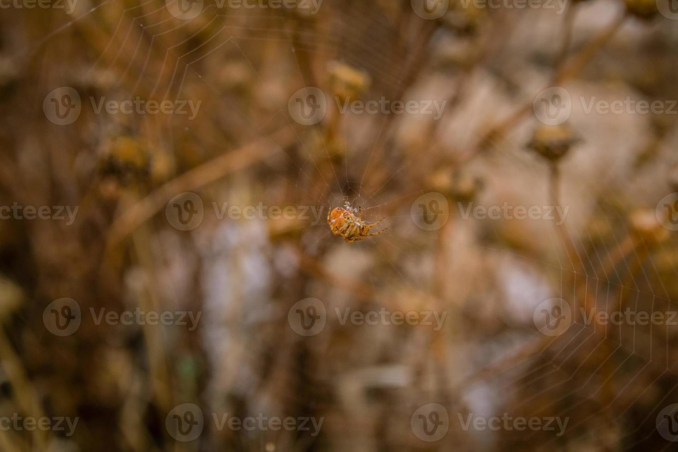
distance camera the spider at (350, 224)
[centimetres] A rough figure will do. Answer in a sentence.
By my estimate, the spider at (350, 224) is 16 cm from the camera.
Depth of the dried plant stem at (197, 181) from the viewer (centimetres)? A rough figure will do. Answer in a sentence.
The picture puts the dried plant stem at (197, 181) at a depth of 19 cm.
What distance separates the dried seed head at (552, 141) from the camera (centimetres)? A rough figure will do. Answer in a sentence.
In this image, the depth of the dried seed head at (552, 141) is roughly 16 cm.
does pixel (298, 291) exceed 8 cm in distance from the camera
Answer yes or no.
yes
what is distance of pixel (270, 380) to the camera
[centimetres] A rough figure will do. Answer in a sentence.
By my estimate, pixel (270, 380) is 19 cm from the camera.
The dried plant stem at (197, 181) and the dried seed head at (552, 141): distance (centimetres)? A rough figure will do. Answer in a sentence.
Measured in 3D, the distance from the dried plant stem at (197, 181) to the dried seed head at (552, 141) is 9 cm.
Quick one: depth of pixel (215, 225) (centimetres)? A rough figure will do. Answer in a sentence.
In camera coordinates, pixel (215, 225) has a depth of 21 cm.
